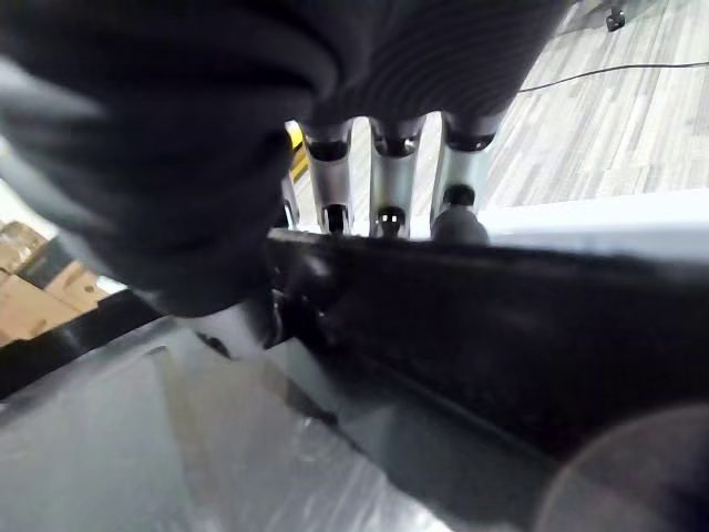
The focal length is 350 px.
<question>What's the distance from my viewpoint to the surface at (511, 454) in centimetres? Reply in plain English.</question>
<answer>Depth: 8.6 centimetres.</answer>
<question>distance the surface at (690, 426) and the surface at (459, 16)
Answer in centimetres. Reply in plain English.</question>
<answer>Just about 8.5 centimetres.</answer>
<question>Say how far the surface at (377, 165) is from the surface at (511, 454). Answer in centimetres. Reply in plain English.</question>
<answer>It comes to 10.0 centimetres.</answer>
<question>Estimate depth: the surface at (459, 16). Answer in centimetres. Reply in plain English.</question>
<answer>Depth: 6.2 centimetres.</answer>
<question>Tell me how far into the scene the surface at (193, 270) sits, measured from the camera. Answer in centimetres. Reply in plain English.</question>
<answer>Looks like 7.5 centimetres.</answer>
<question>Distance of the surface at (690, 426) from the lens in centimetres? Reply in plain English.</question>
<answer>Roughly 6.3 centimetres from the viewpoint.</answer>
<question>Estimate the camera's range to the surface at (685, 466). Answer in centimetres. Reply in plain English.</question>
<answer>It's roughly 6.6 centimetres from the lens.</answer>
